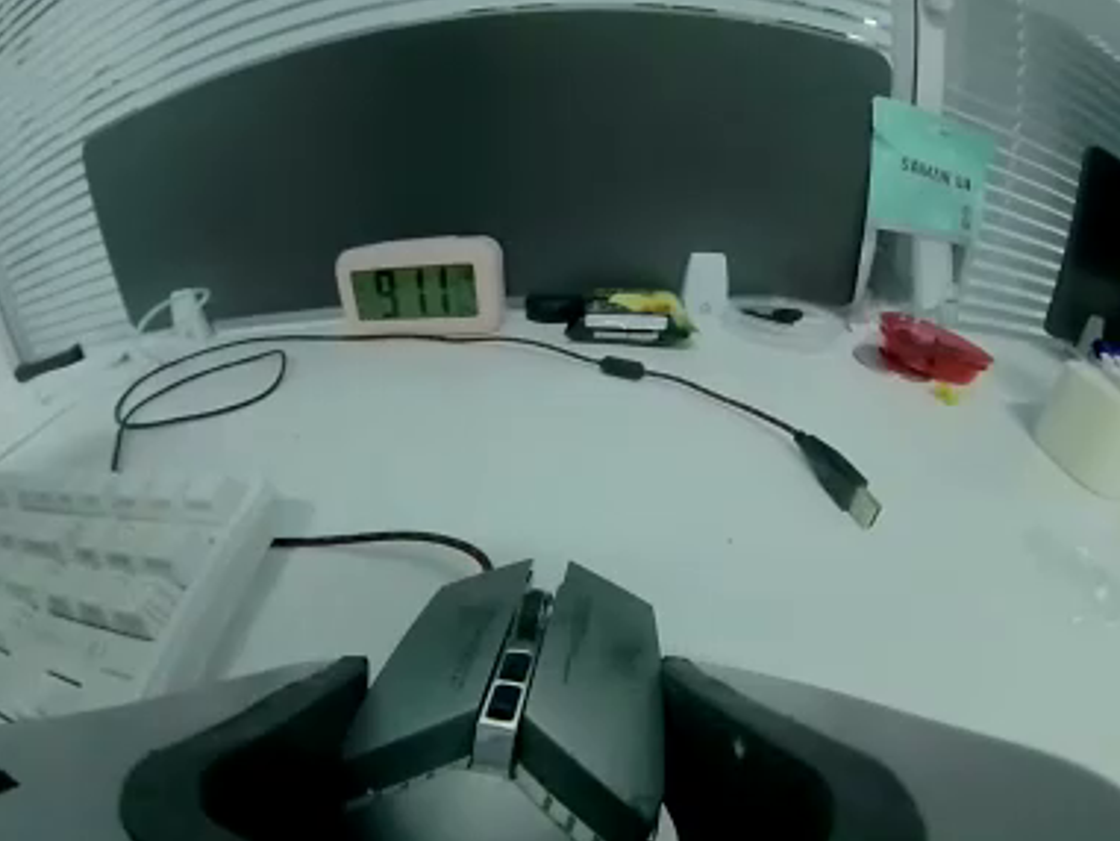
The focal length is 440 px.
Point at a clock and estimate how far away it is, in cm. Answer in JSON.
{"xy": [445, 289], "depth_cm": 34.4}
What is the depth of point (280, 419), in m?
0.27
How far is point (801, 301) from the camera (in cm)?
35.9
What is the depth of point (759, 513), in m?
0.17
